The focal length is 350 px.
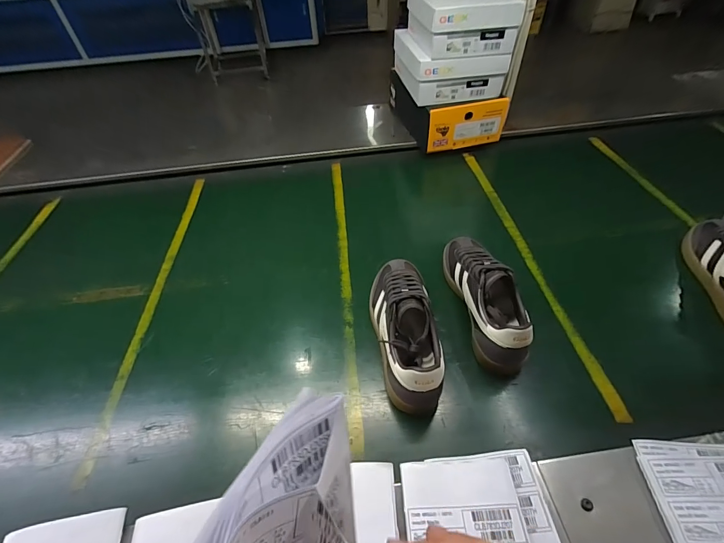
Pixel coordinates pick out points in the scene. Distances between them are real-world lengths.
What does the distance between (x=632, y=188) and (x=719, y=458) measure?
661 millimetres

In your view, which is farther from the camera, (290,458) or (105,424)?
(105,424)

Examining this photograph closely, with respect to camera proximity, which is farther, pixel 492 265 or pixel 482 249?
pixel 482 249

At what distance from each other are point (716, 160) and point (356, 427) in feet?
3.365

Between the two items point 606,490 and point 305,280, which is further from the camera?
point 305,280

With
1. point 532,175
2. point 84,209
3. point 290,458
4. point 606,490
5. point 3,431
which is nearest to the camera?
point 290,458

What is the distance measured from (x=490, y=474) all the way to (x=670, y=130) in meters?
1.042

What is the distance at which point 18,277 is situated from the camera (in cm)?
69.9

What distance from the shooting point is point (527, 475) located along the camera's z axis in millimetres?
393

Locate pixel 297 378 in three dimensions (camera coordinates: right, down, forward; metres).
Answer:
(-0.096, 0.160, 0.526)

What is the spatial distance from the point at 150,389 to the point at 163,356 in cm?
5.4

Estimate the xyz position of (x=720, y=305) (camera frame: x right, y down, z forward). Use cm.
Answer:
(57.2, 5.4, 56.3)

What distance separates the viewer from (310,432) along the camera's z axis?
0.640 feet

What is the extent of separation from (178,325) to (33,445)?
231 mm

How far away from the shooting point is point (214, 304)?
2.023 feet

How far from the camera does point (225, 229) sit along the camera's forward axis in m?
0.752

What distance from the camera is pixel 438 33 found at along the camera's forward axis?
0.727m

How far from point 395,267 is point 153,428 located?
1.409ft

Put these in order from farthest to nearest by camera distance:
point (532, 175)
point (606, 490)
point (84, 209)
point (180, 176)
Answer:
point (532, 175) > point (180, 176) > point (84, 209) > point (606, 490)

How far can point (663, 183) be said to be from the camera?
92.2 cm

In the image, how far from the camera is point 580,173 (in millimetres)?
1002

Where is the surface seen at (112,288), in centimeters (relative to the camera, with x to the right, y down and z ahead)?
(-47.4, 3.3, 67.0)

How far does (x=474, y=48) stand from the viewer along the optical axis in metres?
0.760
